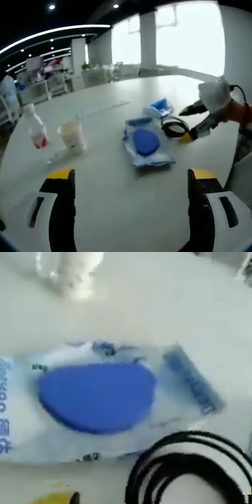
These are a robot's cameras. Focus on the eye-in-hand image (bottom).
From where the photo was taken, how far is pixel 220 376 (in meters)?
0.271

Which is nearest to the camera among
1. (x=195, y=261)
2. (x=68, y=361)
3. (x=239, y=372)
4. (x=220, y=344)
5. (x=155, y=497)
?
(x=155, y=497)

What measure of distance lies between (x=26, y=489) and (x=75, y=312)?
226mm

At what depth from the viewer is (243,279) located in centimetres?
205.1

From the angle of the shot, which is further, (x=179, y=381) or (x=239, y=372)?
(x=239, y=372)

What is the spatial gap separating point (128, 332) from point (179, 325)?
3.87 inches

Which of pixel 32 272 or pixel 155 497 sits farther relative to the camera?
pixel 32 272

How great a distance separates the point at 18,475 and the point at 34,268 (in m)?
0.378

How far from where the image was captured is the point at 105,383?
0.650 ft

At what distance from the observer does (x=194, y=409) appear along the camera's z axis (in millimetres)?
198

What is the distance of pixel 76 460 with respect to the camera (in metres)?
0.144

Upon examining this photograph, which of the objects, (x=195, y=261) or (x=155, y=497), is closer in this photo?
(x=155, y=497)

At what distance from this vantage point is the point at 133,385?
20.5 centimetres

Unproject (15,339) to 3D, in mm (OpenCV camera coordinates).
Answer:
(-126, -44, 225)

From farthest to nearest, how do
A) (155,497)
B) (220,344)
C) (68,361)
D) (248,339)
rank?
(248,339) > (220,344) > (68,361) > (155,497)

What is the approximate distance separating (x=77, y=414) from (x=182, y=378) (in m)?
0.114

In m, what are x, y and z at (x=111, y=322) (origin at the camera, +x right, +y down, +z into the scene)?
(-0.020, -0.075, 0.291)

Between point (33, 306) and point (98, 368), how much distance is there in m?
0.151

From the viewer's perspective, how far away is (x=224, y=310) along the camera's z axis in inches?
17.81

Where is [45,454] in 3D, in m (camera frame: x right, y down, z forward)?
(-0.060, 0.053, 0.146)

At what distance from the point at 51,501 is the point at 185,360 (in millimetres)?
192

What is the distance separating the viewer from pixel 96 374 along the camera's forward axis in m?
0.204

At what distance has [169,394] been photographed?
0.690ft
